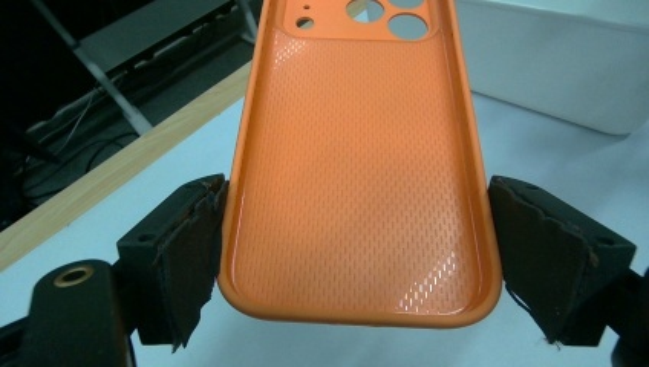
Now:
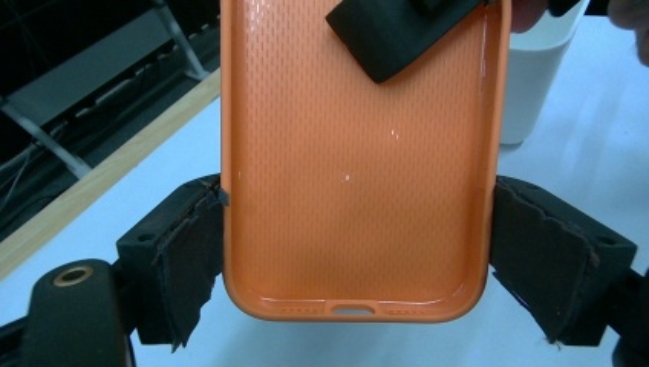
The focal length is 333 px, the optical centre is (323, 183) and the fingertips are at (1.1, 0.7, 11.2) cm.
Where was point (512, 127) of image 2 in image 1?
[615, 116]
